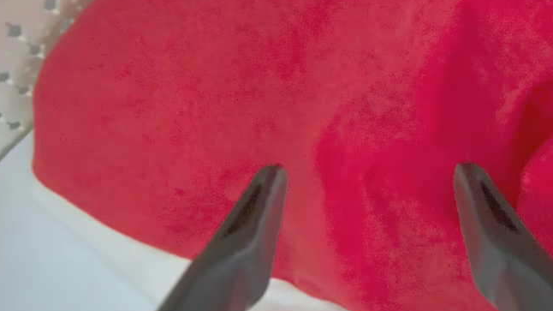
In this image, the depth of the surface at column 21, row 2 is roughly 13.3 centimeters.
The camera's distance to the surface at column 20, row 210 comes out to 17.6 centimeters.
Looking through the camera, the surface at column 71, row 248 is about 17.5 centimeters away.
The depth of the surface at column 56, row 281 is 17.5 centimeters.
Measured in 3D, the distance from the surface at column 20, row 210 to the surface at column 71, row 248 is 2.4 centimeters.
